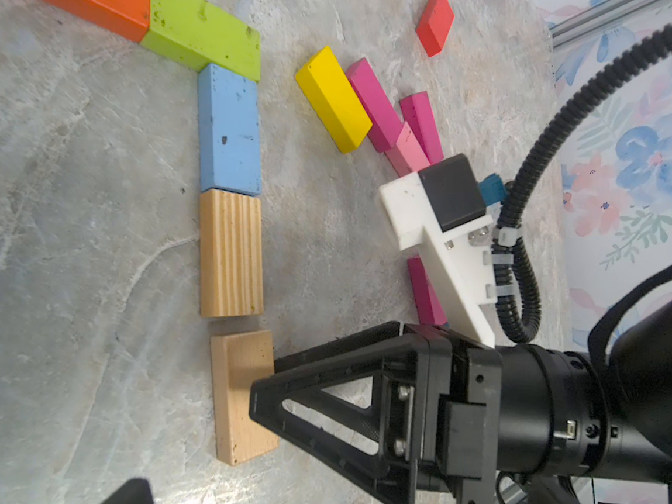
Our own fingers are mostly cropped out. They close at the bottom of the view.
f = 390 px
Lining up with the light blue block at (227, 92) — what's the left/right and up/down move for the gripper?
58 mm to the left; 73 mm up
Quick one: lateral offset from the jaws to the plain wood block at (242, 362)?
49 mm to the left
Verify: TCP axis passes within 40 mm of the magenta block at (363, 80).
No
Give the along-axis distance from the fingertip plane to the magenta block at (363, 80).
Approximately 246 mm
Give the depth of the yellow block at (324, 82) relative to the camera.
Approximately 251 mm
Should the TCP slide left or right to align with the yellow block at (324, 82)?
Left
